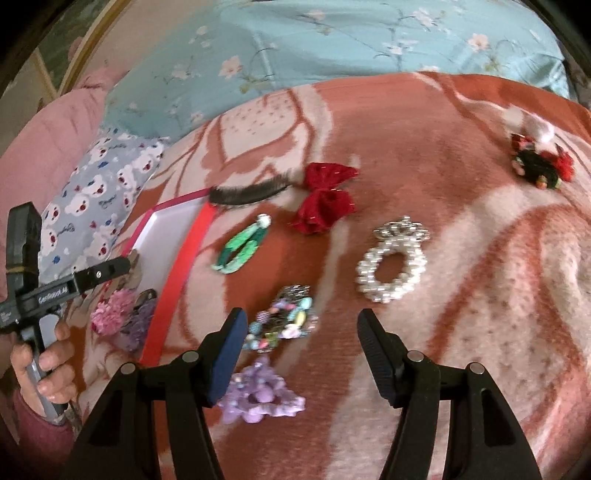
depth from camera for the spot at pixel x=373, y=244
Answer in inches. Estimated at 8.2 in.
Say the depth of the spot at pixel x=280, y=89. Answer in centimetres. Around 41.6 cm.
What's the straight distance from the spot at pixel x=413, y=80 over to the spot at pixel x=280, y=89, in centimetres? 28.5 cm
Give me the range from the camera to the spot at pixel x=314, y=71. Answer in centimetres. Looks like 37.3 cm.
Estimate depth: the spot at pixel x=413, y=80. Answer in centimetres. About 30.4 cm.
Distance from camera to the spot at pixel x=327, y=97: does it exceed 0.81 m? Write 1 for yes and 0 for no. 0
